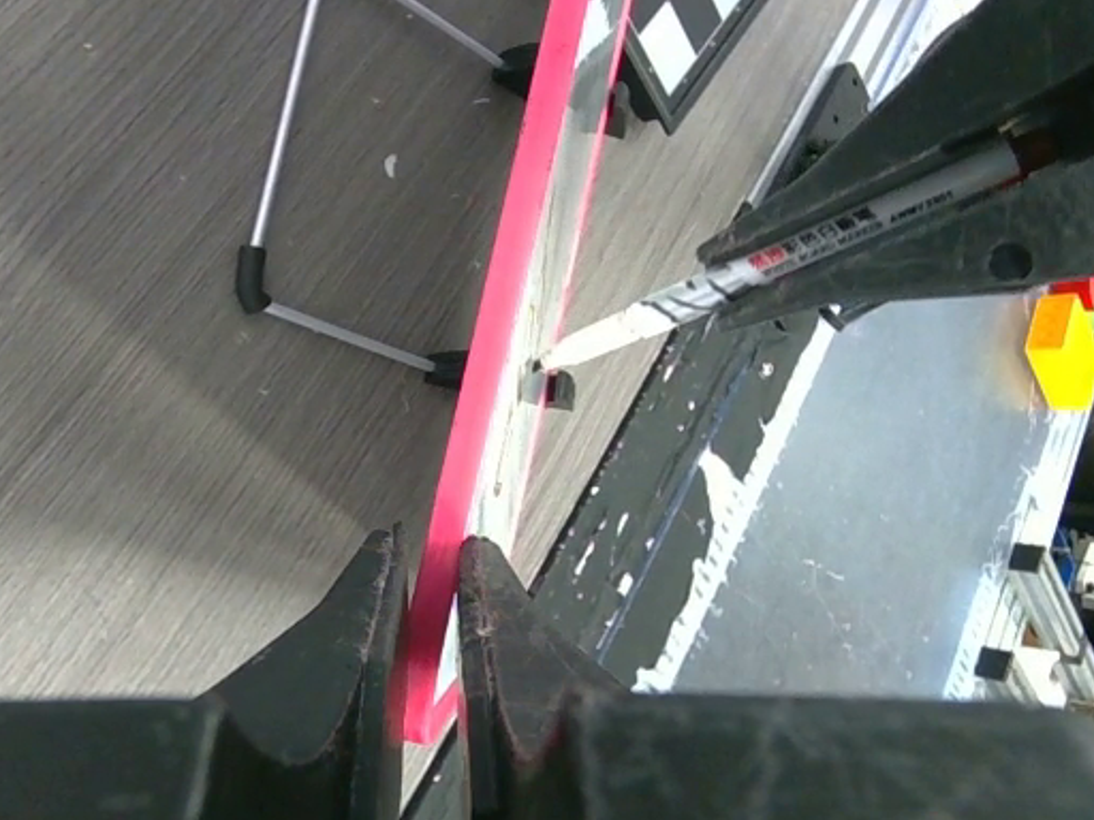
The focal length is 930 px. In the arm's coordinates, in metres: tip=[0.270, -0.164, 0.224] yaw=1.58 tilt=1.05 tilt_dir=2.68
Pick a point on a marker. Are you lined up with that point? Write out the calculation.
Marker: pixel (684, 302)
Going straight down, the gripper lands at: (51, 499)
Offset right in the image ≈ 0.104 m
Offset up in the image ≈ 0.054 m
Image right, in the arm's axes = (cos(yaw), sin(yaw)) = (cos(1.58), sin(1.58)) = (-0.009, 1.000)
Image up, in the arm's axes = (-sin(yaw), cos(yaw)) = (-1.000, -0.009)
Move = offset right × image right + offset up × image up = 0.104 × (-0.009, 1.000) + 0.054 × (-1.000, -0.009) = (-0.055, 0.104) m
New position = tip + move = (0.270, -0.164) + (-0.055, 0.104) = (0.215, -0.060) m
Distance to move = √((-0.055)² + 0.104²) = 0.118 m
Lined up (within 0.02 m)? 0.118 ≥ 0.02, so no
